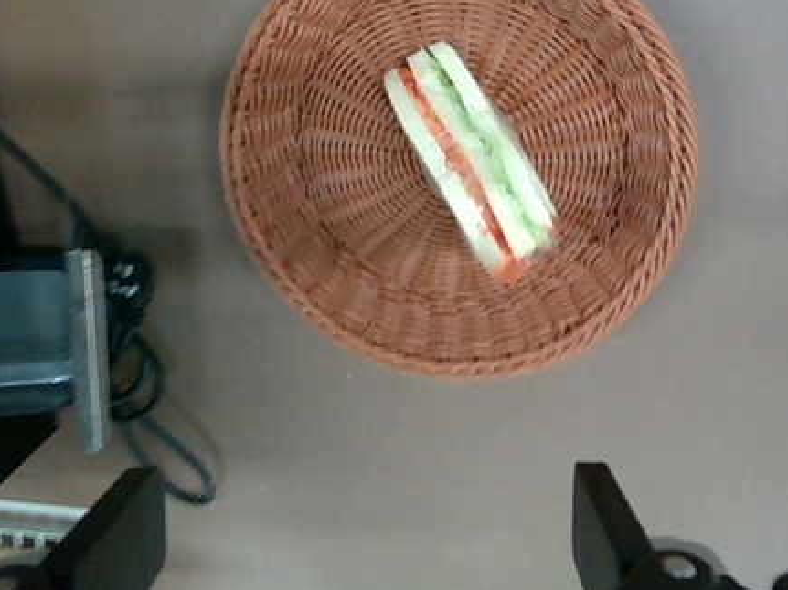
If the robot must push one through a tight opening, which is the riskier choice, the sandwich or the round reddish-brown wicker basket near (x=344, y=223)?
the round reddish-brown wicker basket
Which of the round reddish-brown wicker basket near (x=344, y=223) or the sandwich would be the wrong answer to 'which is smaller in real life?'
the round reddish-brown wicker basket
